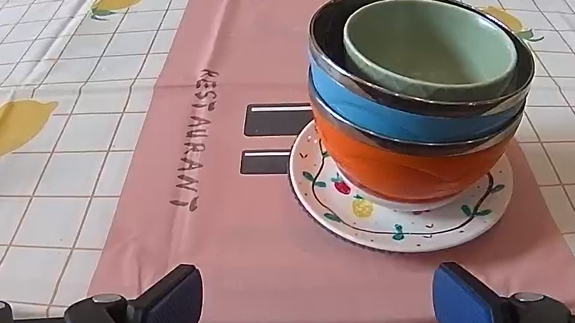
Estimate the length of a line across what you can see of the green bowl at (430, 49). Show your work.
Real size ≈ 10.0 cm
Opposite edges: (343, 33), (516, 63)
Apparent size = sqrt((516 - 343)^2 + (63 - 33)^2) = 176 px
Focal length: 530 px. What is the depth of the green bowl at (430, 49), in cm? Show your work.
Depth = focal length * real size / apparent size = 530 * 10.0 / 176 = 30.1 cm
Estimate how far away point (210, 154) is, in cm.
37.9
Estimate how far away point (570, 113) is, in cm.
42.4
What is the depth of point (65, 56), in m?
0.49
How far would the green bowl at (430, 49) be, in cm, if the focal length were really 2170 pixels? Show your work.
Depth = focal length * real size / apparent size = 2170 * 10.0 / 176 = 123.3 cm
